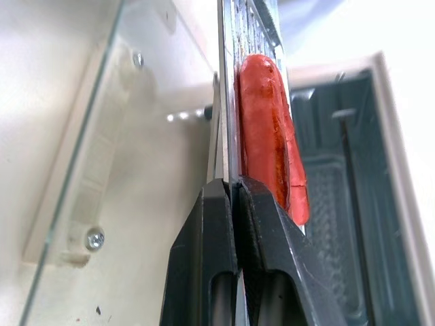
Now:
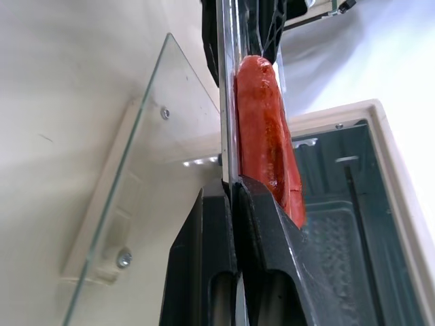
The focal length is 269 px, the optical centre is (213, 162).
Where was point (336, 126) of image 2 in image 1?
[337, 76]
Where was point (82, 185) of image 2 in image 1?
[41, 151]
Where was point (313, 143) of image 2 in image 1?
[310, 95]
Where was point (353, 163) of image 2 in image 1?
[350, 117]
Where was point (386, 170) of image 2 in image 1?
[388, 128]
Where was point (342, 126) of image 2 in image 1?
[344, 76]
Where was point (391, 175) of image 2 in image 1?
[394, 134]
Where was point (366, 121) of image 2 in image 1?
[370, 71]
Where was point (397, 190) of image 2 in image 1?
[398, 150]
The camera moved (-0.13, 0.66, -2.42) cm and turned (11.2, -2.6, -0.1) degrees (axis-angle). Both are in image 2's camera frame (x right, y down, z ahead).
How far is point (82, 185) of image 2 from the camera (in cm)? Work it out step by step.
Same point in image 1: (41, 151)
Lens distortion: small
Without the rotation = (41, 151) rotated by (-11.2, 2.6, 0.1) degrees = (56, 203)
Disparity in x = 56 - 82 = -26 px
Pixels from centre = 56 - 213 = -157 px
Depth = (focal length · move right - pixels from centre · move ahead) / disparity = (269 · (-0.13) - (-157) · (-2.42)) / (-26) = (-34.97 - 379.94) / (-26) = -414.91 / (-26) = 16.0 cm
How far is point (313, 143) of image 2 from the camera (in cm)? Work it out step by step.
Same point in image 1: (310, 95)
Lens distortion: small
Without the rotation = (310, 95) rotated by (-11.2, 2.6, 0.1) degrees = (321, 148)
Disparity in x = 321 - 313 = 8 px, too small to triangulate
Depth ≈ 30.1 cm
